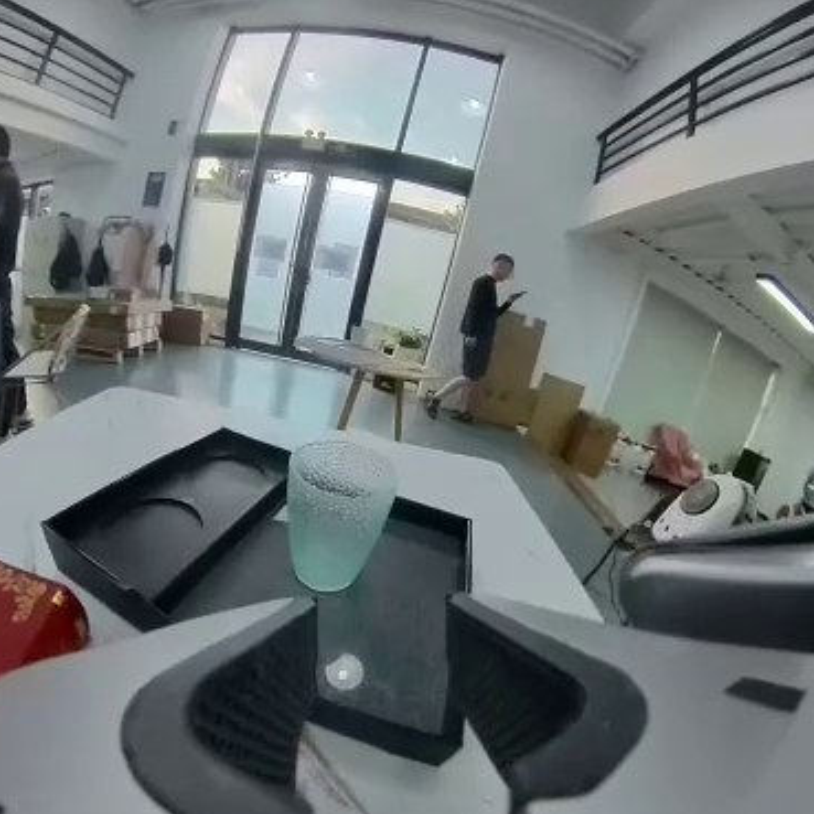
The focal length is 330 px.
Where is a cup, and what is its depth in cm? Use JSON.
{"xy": [340, 482], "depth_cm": 22.4}
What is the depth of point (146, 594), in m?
0.180
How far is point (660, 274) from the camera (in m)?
3.181
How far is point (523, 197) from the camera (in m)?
3.020
